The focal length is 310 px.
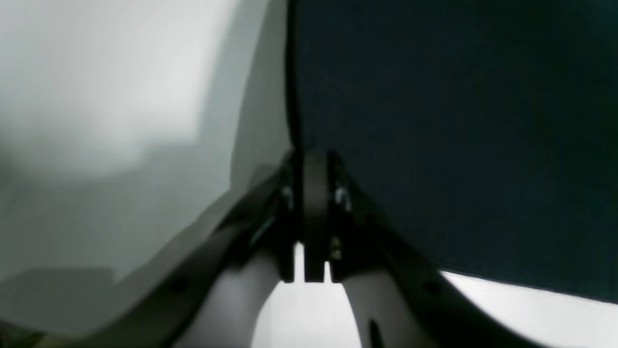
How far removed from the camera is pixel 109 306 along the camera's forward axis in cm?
12.9

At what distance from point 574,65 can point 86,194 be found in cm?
24.6

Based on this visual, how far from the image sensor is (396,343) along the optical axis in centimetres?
6.3

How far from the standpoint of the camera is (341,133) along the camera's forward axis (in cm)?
13.7

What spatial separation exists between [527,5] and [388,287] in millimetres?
170

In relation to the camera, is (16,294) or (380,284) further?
(16,294)

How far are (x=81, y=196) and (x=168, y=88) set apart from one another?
0.06 meters

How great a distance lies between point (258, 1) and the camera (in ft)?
0.51

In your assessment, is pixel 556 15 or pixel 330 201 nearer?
pixel 330 201

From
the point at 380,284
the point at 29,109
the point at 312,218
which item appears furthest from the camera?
the point at 29,109

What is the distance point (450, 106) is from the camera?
146 mm

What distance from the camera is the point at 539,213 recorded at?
0.15 metres

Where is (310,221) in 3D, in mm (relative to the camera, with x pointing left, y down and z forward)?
(0, 15, 96)

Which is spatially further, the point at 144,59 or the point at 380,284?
the point at 144,59

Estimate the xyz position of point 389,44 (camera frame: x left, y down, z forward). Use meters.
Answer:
(-0.037, -0.060, 0.142)

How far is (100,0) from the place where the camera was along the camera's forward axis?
14.5 cm

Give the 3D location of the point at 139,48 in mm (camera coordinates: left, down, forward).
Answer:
(81, -60, 145)

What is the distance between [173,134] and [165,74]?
3.0cm

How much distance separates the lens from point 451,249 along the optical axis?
143 mm

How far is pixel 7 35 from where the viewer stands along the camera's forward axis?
0.449ft

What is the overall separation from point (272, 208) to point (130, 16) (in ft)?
0.42

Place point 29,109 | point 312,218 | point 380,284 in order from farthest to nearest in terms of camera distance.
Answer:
point 29,109
point 312,218
point 380,284
